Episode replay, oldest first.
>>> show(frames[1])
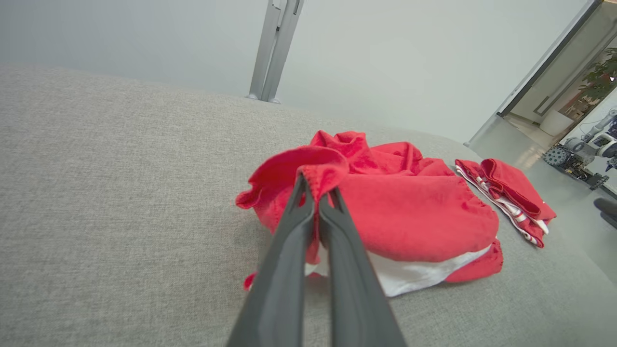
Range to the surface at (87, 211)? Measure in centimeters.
15.1 centimetres

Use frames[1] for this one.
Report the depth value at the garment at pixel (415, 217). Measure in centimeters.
16.2 centimetres

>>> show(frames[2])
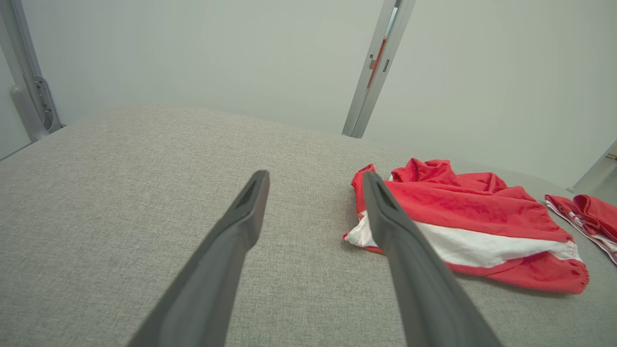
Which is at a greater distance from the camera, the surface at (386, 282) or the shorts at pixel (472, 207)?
the shorts at pixel (472, 207)

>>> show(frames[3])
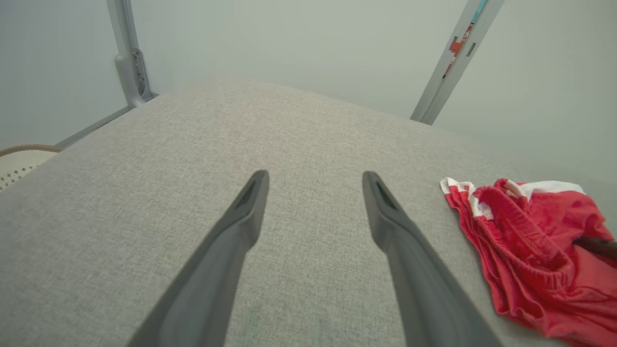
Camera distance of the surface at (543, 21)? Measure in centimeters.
53.7 centimetres

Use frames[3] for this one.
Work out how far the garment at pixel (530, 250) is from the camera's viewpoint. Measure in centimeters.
18.4 centimetres

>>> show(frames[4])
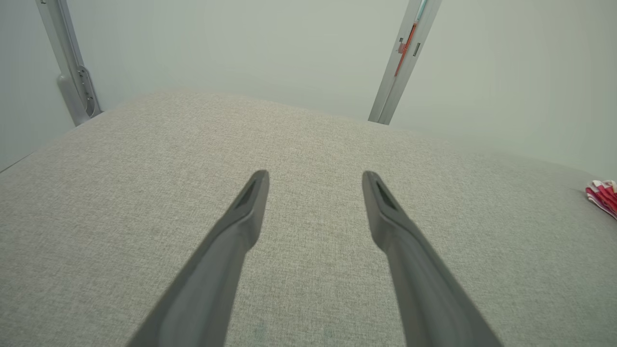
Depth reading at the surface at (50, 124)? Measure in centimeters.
63.4 centimetres

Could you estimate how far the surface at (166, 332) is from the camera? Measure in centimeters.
5.0 centimetres

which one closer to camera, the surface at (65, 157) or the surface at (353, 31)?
the surface at (65, 157)

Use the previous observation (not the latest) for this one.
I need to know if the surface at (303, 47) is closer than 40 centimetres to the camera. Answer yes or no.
no

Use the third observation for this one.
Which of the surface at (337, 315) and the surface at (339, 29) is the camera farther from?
the surface at (339, 29)

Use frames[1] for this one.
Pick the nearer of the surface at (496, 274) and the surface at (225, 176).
the surface at (225, 176)

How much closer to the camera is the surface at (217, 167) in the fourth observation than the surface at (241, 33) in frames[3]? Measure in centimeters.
44.3 centimetres

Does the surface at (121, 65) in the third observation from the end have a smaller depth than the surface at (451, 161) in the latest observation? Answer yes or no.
no

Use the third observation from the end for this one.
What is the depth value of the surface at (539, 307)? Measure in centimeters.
22.8 centimetres

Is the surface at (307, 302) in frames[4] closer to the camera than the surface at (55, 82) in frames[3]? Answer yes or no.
yes

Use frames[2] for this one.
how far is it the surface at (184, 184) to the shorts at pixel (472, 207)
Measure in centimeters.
33.2 centimetres

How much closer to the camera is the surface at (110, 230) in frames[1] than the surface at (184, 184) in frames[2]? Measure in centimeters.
11.1 centimetres

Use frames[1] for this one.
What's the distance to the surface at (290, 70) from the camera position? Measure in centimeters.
65.2 centimetres

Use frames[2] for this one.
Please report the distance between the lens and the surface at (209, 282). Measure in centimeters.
6.0 centimetres

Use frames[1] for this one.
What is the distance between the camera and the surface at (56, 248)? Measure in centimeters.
12.9 centimetres

